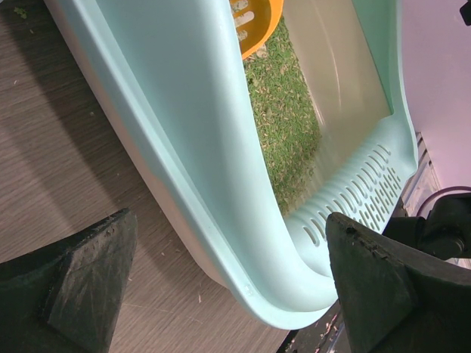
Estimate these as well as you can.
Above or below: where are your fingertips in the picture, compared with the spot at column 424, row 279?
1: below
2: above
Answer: 2
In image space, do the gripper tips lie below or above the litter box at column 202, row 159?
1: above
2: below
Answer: 2
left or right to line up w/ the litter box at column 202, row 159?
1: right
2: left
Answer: 2
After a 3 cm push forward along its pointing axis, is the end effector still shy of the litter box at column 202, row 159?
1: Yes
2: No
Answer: 1
